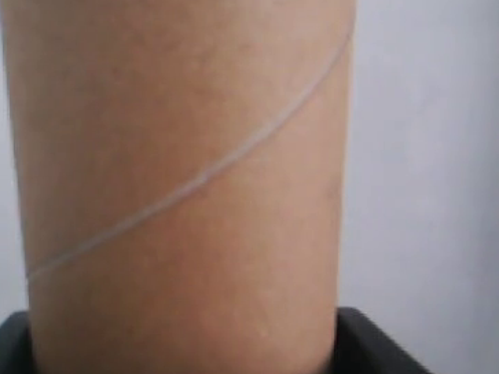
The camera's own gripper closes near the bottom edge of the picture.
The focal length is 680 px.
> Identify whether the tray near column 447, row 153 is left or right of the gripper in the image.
right
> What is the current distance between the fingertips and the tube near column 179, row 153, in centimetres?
approx. 5.4 centimetres
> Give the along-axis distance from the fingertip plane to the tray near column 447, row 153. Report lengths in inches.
approx. 2.3 inches
